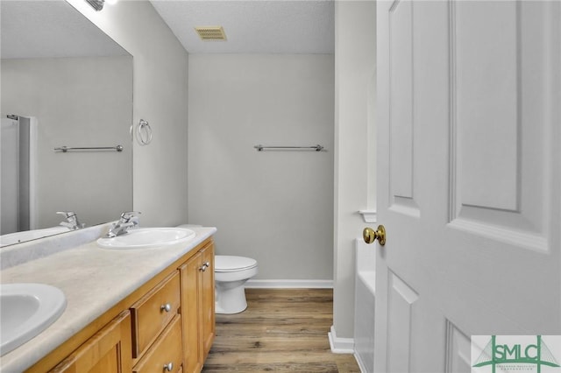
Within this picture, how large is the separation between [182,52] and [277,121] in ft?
3.82

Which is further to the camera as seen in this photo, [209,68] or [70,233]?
[209,68]

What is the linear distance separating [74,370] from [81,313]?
12cm

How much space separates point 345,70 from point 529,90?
1.65m

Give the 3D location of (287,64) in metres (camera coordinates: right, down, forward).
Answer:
(0.08, -1.29, 2.99)

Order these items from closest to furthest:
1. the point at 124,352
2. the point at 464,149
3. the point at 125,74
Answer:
the point at 464,149, the point at 124,352, the point at 125,74

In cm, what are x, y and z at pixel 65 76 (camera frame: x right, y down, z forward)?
(-100, -51, 132)

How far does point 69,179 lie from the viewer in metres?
1.38

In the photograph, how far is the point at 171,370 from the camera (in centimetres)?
115

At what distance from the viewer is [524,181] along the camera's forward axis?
0.37m

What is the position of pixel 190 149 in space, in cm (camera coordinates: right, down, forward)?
(-95, -40, 301)

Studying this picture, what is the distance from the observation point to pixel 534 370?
38cm

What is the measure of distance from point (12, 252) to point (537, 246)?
4.89 ft

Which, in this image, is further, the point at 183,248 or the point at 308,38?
the point at 308,38

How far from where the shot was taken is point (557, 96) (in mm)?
330

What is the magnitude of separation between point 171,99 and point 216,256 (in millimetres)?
1529

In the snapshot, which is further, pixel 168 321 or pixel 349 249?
pixel 349 249

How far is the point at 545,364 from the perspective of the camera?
368mm

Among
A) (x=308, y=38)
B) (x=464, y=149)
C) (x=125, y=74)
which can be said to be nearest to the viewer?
(x=464, y=149)

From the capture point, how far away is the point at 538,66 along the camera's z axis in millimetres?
351

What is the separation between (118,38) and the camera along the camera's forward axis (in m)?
1.74

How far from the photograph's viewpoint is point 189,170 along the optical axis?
9.84ft

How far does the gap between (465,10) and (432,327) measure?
59 centimetres
